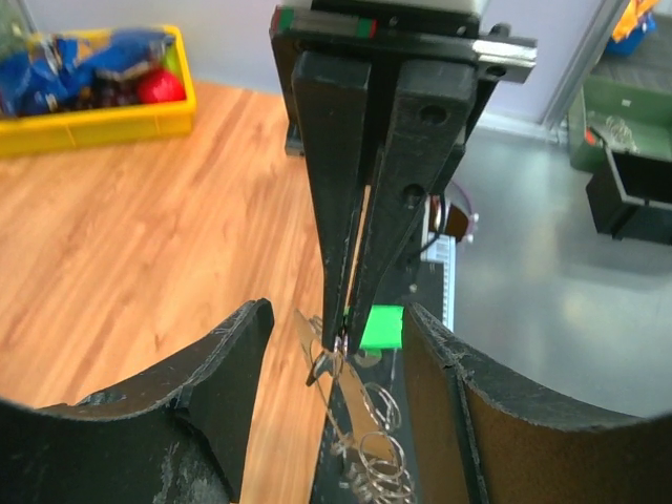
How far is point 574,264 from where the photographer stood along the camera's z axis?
638 mm

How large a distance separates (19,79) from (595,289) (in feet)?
2.763

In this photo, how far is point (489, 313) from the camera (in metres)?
0.573

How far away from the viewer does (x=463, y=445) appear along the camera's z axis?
0.076 meters

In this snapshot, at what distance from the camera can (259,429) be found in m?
0.464

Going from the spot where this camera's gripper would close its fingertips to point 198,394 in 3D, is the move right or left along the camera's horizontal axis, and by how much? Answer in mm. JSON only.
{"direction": "left", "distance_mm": 22}

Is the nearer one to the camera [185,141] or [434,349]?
[434,349]

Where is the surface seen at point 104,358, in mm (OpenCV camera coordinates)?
(-254, 117, 494)

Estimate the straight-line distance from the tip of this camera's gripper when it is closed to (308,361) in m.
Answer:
0.377

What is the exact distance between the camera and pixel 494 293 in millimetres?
594

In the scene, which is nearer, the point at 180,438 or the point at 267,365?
the point at 180,438

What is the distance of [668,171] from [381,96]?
742 mm

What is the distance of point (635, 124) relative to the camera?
2.787 ft

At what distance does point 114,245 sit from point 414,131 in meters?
0.550

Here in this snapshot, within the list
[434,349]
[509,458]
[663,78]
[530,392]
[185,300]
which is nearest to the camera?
[509,458]

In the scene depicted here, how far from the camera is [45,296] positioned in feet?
1.749

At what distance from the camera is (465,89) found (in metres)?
0.125

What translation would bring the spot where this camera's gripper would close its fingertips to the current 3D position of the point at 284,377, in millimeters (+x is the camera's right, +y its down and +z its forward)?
(-56, 120, 351)

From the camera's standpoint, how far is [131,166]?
67.8cm

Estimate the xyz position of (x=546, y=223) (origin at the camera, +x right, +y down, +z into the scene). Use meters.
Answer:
(0.317, -0.043, 0.683)

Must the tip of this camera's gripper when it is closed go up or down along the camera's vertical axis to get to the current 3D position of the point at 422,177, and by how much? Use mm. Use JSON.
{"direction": "up", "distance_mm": 43}

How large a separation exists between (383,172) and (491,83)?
0.147ft

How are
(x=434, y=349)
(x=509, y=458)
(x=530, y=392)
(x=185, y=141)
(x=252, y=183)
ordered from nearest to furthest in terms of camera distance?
(x=509, y=458) → (x=530, y=392) → (x=434, y=349) → (x=252, y=183) → (x=185, y=141)

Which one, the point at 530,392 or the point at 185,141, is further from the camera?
the point at 185,141

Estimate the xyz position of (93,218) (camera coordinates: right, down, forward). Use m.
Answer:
(-0.328, -0.045, 0.611)

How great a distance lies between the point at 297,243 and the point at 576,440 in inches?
22.83

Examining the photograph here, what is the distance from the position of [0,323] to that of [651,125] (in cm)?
108.0
